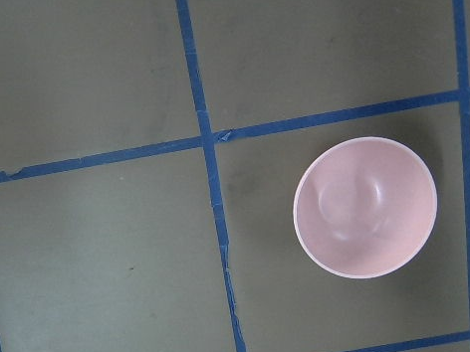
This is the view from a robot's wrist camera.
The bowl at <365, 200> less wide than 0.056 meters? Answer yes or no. no
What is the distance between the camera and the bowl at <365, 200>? 42.8 centimeters
